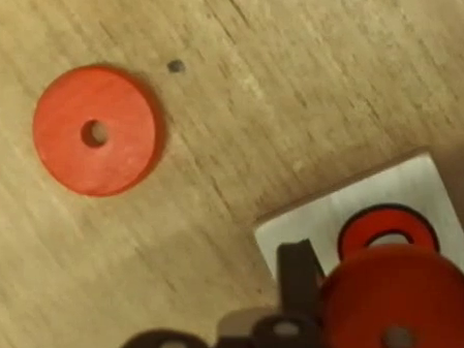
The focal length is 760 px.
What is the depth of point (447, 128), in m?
0.215
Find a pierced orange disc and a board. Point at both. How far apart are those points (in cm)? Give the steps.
Pierced orange disc: at (98, 132), depth ~ 21.7 cm
Board: at (388, 208), depth ~ 21.5 cm
Gap across the image ~ 8.5 cm
Depth gap = 21.7 - 21.5 = 0.2 cm
Distance = sqrt(gap across the image**2 + depth gap**2) = sqrt(8.5**2 + 0.2**2) = 8.5 cm
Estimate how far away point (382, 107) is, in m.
0.215
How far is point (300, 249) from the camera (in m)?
0.161
